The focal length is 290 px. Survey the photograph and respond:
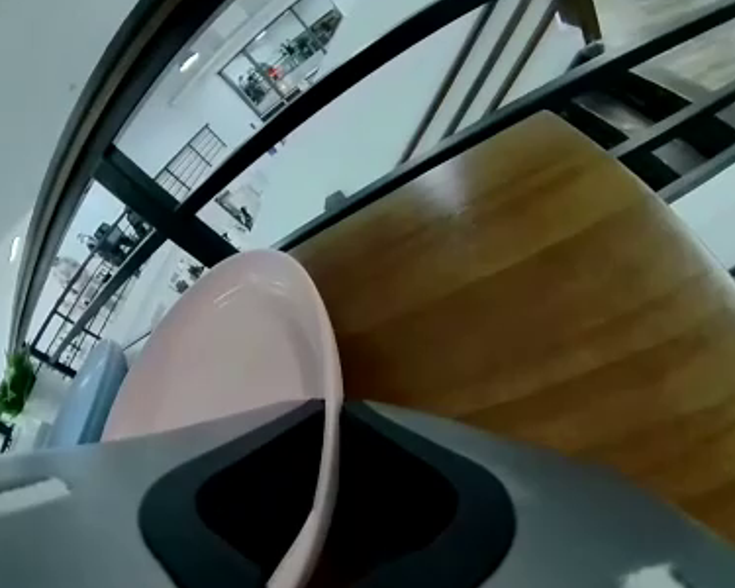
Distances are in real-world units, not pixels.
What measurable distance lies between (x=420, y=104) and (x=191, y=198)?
1.611 m

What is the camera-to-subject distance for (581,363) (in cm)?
9.0

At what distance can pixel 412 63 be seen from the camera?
1352mm

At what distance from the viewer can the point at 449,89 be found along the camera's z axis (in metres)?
1.451

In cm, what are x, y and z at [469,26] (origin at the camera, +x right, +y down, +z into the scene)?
(59.4, -142.1, 118.0)

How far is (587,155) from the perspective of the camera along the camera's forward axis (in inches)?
4.73

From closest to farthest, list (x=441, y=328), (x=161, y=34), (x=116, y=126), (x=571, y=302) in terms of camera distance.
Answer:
(x=571, y=302)
(x=441, y=328)
(x=161, y=34)
(x=116, y=126)

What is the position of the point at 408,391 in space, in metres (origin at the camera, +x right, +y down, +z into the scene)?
(0.017, 0.040, 0.119)

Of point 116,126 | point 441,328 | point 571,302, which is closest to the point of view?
point 571,302

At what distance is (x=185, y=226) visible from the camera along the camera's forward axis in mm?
451

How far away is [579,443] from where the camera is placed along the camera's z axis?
0.263ft

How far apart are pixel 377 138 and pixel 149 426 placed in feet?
6.165

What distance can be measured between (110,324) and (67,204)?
4535 millimetres

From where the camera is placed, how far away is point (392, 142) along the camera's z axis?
1.716 metres

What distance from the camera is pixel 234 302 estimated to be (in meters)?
0.184

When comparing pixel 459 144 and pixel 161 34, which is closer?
pixel 161 34

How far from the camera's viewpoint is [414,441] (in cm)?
8.4

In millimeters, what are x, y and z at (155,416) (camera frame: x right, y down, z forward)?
(-159, 99, 189)

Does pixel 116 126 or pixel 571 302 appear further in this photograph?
pixel 116 126

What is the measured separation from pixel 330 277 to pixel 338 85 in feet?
0.863

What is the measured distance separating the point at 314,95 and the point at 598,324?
0.354 meters
